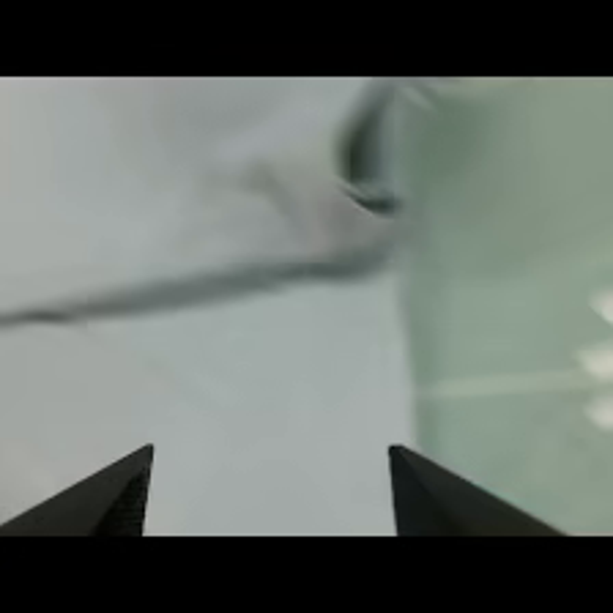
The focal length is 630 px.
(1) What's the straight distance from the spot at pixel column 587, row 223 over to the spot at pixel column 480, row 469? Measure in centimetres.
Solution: About 10.5 centimetres.
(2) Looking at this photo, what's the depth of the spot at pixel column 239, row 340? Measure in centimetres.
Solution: About 28.8 centimetres.
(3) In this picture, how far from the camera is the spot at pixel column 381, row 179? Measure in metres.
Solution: About 0.240 metres.
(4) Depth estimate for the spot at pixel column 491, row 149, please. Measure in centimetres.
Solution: About 22.0 centimetres.
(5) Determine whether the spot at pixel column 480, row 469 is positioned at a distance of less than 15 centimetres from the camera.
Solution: No.
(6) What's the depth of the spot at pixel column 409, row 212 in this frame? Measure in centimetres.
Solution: About 23.9 centimetres.
